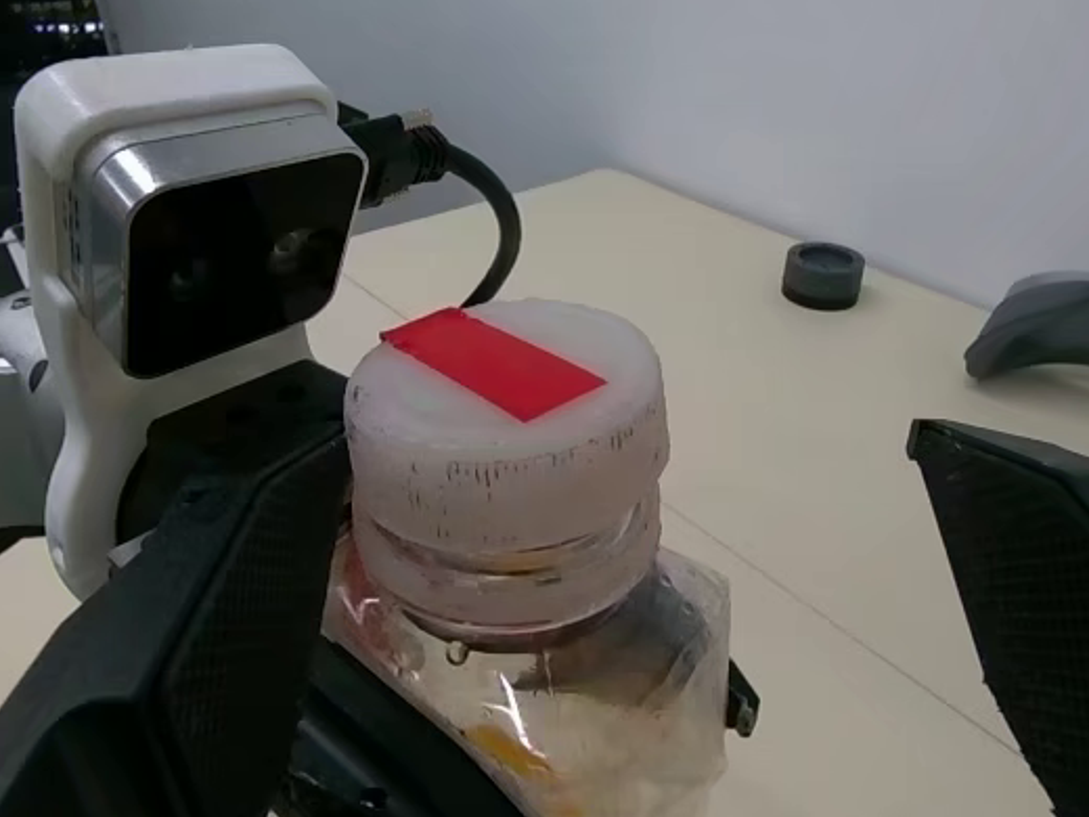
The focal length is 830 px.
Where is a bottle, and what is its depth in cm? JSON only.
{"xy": [507, 587], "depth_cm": 10.0}
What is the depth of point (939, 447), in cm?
9.8
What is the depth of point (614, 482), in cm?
9.8
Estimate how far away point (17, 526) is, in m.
0.209
